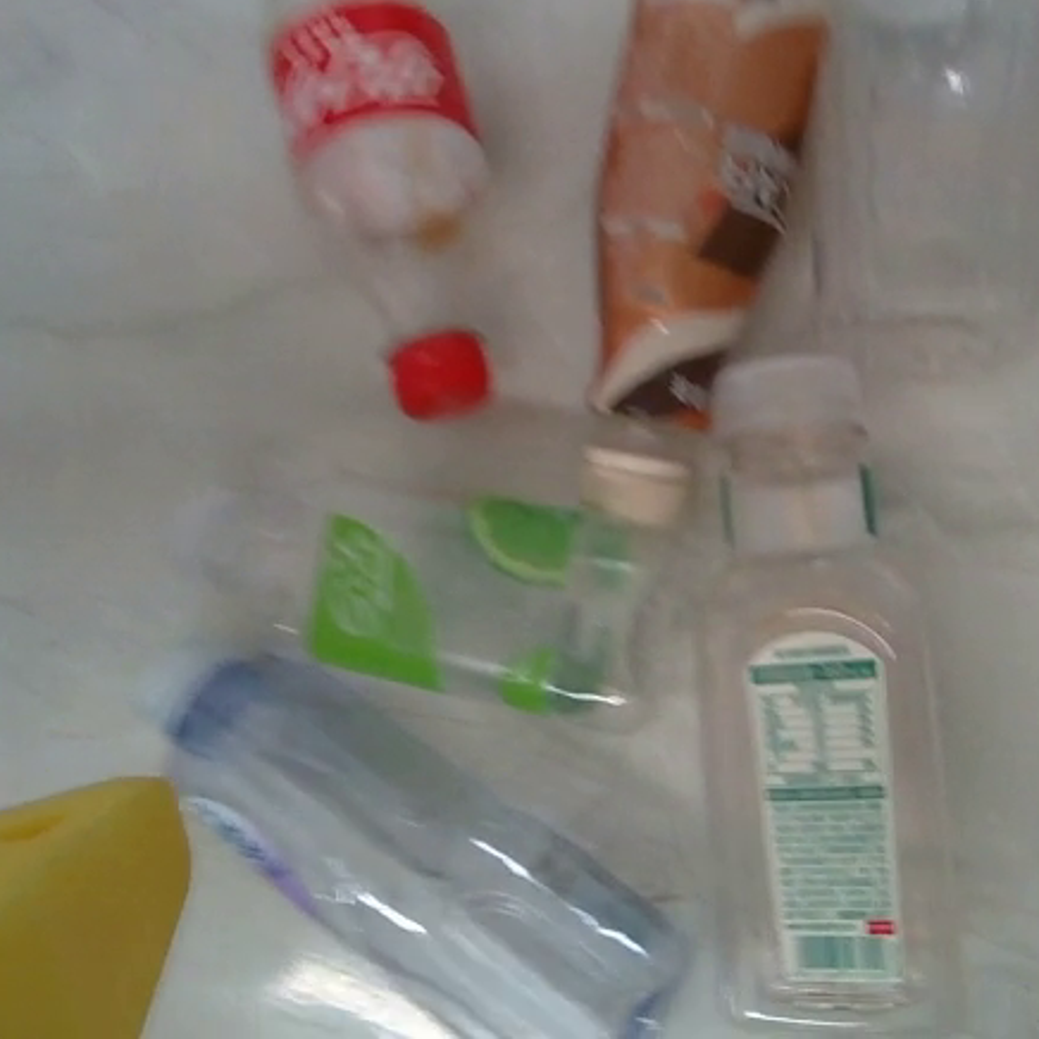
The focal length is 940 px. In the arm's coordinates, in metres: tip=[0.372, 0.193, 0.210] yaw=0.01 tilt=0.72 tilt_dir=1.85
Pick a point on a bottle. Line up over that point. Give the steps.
Bottle: pixel (820, 747)
Spot straight below the gripper: (750, 744)
Offset right in the image ≈ 0.016 m
Offset up in the image ≈ 0.000 m
Image right, in the arm's axes = (cos(yaw), sin(yaw)) = (cos(0.01), sin(0.01)) = (1.000, 0.010)
Image up, in the arm's axes = (-sin(yaw), cos(yaw)) = (-0.010, 1.000)
Move = offset right × image right + offset up × image up = 0.016 × (1.000, 0.010) + 0.000 × (-0.010, 1.000) = (0.016, 0.000) m
Goal = tip + move = (0.372, 0.193) + (0.016, 0.000) = (0.388, 0.193) m
Distance to move = √(0.016² + 0.000²) = 0.016 m
Lined up to begin with (within 0.02 m)? 0.016 < 0.02, so yes
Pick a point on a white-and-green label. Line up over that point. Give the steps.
White-and-green label: pixel (816, 687)
Spot straight below the gripper: (750, 744)
Offset right in the image ≈ 0.016 m
Offset up in the image ≈ 0.013 m
Image right, in the arm's axes = (cos(yaw), sin(yaw)) = (cos(0.01), sin(0.01)) = (1.000, 0.010)
Image up, in the arm's axes = (-sin(yaw), cos(yaw)) = (-0.010, 1.000)
Move = offset right × image right + offset up × image up = 0.016 × (1.000, 0.010) + 0.013 × (-0.010, 1.000) = (0.016, 0.013) m
Goal = tip + move = (0.372, 0.193) + (0.016, 0.013) = (0.388, 0.206) m
Distance to move = √(0.016² + 0.013²) = 0.021 m
Lined up to begin with (within 0.02 m)? 0.021 ≥ 0.02, so no
